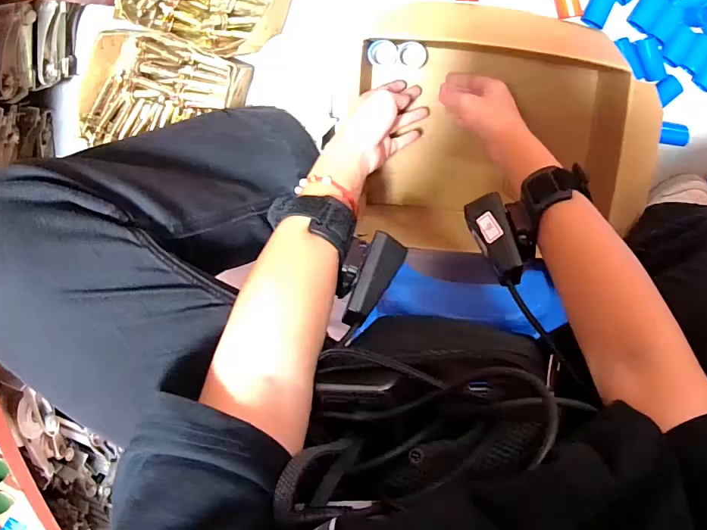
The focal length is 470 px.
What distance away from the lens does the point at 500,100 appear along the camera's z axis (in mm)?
375

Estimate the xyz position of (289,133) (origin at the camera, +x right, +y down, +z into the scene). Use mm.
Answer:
(-65, -126, 438)

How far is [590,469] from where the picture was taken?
172 millimetres

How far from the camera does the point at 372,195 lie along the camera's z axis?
1.901 feet

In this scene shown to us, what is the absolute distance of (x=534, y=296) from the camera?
354mm

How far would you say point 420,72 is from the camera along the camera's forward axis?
1.609 ft

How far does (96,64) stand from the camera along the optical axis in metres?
0.479

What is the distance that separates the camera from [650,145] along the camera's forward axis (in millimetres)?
432

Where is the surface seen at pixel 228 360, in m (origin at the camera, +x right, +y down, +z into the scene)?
(-0.067, 0.050, 0.236)

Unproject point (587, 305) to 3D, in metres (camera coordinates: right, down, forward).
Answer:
(0.145, 0.026, 0.265)

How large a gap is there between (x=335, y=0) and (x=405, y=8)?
0.081 metres

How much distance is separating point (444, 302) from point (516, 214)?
134 mm

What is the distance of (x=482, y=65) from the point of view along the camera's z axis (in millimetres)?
528

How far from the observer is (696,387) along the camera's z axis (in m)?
0.191
